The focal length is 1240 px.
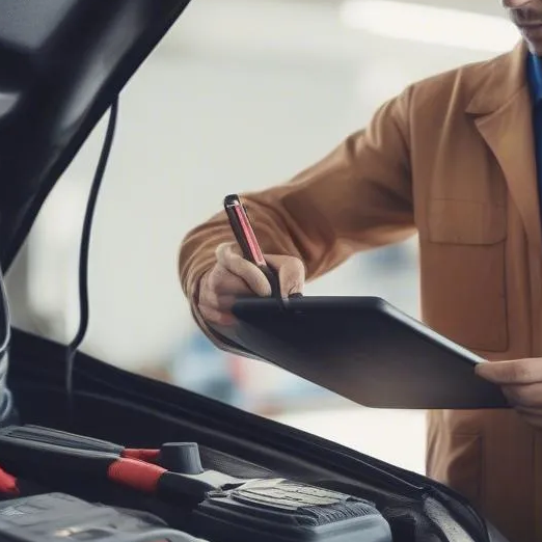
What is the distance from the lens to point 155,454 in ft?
3.86

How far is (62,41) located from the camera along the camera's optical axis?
52.4 inches

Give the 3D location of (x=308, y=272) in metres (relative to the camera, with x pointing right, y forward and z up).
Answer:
(0.05, 1.53, 0.00)

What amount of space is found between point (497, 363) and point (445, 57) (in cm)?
708

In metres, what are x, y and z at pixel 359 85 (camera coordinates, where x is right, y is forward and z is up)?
(0.58, 8.19, 1.22)

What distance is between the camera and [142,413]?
1.36m

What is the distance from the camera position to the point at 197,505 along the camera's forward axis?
106 cm

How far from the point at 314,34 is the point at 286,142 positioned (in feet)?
2.45

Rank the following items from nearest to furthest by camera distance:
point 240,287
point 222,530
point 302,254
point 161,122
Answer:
point 222,530 → point 240,287 → point 302,254 → point 161,122

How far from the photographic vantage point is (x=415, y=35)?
7.72 meters

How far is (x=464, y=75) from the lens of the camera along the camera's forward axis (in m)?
1.44

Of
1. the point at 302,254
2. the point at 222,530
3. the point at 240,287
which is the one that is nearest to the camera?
the point at 222,530

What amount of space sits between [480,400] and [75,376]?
0.54 m

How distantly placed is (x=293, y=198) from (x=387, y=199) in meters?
0.12

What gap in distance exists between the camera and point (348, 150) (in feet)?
4.99

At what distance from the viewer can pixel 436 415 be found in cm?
142

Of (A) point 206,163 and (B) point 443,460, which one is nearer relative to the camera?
(B) point 443,460

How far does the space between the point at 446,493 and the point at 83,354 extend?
499mm

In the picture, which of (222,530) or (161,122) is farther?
(161,122)

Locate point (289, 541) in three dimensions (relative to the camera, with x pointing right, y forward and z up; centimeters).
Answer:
(1, 96, -21)

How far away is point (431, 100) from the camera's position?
144cm

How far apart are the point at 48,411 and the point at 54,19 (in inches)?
17.3

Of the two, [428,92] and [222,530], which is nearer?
[222,530]
